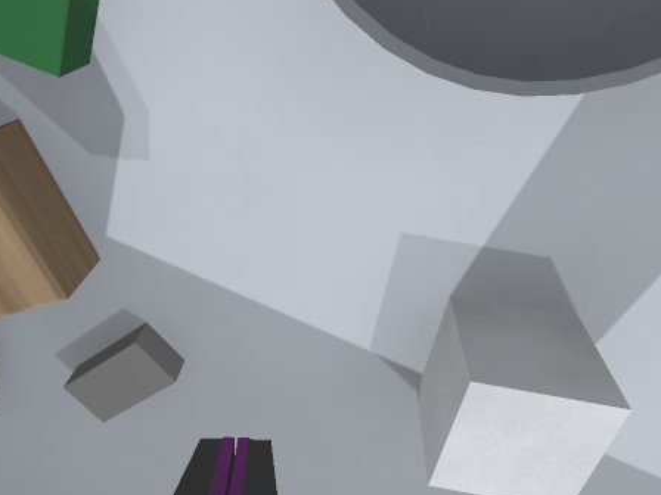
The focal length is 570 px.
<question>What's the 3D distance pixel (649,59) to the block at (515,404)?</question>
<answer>about 8.2 cm</answer>
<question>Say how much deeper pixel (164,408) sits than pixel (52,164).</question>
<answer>about 4.3 cm</answer>
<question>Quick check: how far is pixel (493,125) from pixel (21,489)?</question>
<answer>about 24.0 cm</answer>
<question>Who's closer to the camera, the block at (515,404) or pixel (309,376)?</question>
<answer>the block at (515,404)</answer>
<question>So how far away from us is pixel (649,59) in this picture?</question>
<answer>about 12.2 cm</answer>
